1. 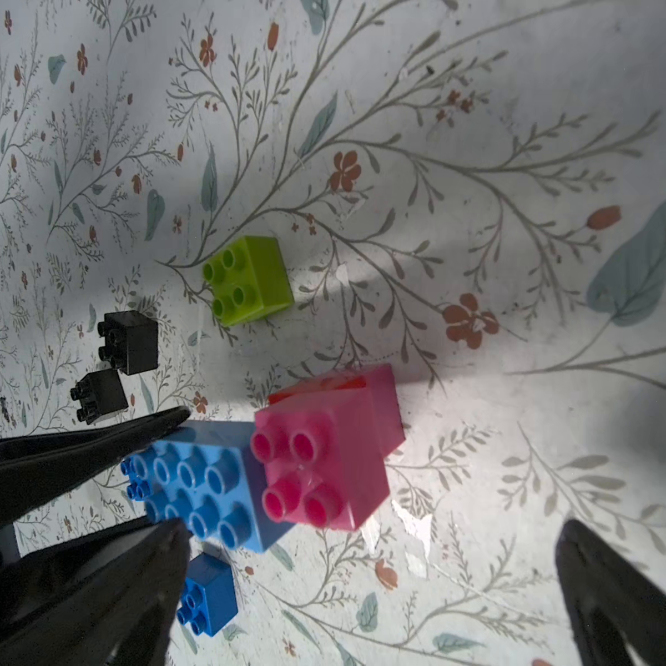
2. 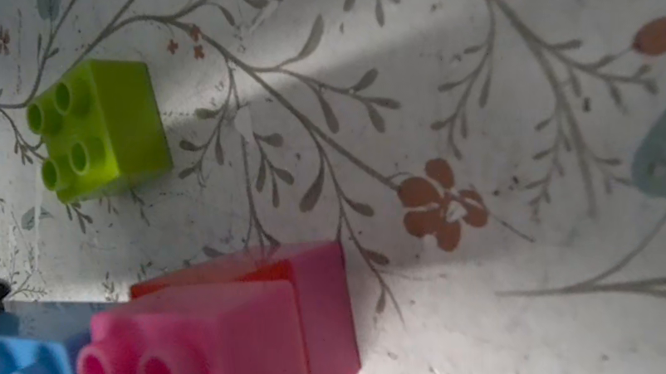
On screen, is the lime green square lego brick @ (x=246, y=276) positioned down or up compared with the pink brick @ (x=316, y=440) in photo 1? up
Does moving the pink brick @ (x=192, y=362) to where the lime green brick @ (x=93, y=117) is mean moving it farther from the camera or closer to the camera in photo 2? farther
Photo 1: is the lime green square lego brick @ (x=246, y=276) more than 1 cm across yes
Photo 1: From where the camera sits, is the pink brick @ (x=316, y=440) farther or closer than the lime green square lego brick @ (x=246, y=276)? closer
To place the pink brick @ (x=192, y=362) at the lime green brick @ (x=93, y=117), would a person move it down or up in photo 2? up
